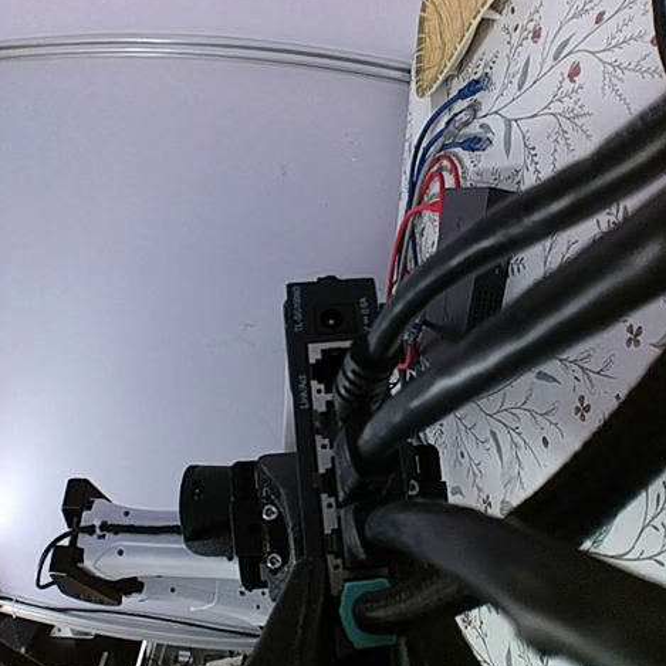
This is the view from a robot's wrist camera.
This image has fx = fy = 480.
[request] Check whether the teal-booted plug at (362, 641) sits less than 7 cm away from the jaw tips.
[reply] Yes
